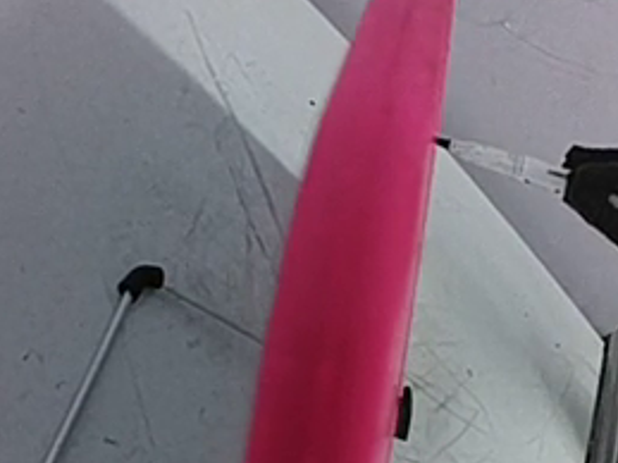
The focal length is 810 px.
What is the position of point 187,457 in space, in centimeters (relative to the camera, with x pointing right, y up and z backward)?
(-5.4, -9.9, -34.5)

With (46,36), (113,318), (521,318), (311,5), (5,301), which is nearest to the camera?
(5,301)

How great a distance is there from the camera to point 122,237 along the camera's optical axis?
399 mm

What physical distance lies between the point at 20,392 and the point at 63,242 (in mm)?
87

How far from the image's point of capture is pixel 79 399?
326mm

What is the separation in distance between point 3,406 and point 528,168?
0.23 m

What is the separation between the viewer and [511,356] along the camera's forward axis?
599mm

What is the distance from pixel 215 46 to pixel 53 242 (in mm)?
248

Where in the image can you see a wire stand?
(91, 423)

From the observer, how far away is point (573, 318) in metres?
0.72

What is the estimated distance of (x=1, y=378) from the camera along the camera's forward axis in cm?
30.7

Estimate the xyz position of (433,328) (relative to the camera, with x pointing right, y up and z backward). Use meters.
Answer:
(0.084, -0.065, -0.544)

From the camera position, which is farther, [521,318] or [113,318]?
[521,318]

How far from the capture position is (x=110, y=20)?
0.50 meters

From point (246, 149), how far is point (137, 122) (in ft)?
0.27

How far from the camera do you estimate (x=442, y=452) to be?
0.47 metres

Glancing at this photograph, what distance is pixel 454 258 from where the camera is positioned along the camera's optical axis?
0.62 m

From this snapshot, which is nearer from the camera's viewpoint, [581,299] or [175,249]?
[175,249]
